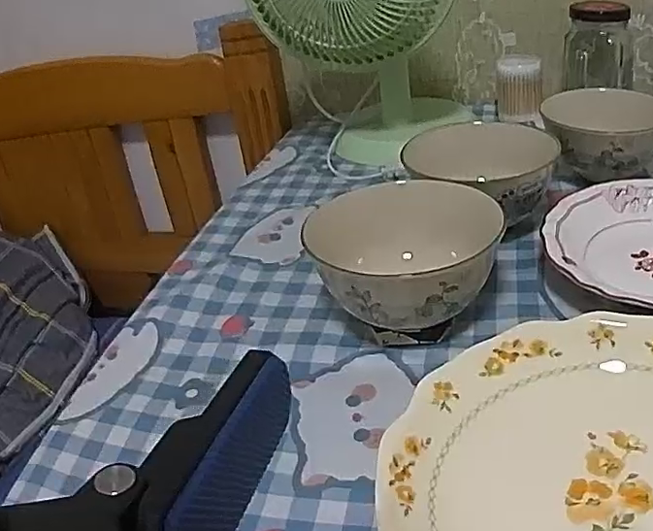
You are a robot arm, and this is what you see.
The 3D distance between the point at (167, 295) and the point at (14, 319) comes to 543 mm.
Of the point at (65, 417) and the point at (14, 319), nearest the camera position is the point at (65, 417).
The camera is separated from the point at (620, 323) by 300 mm.
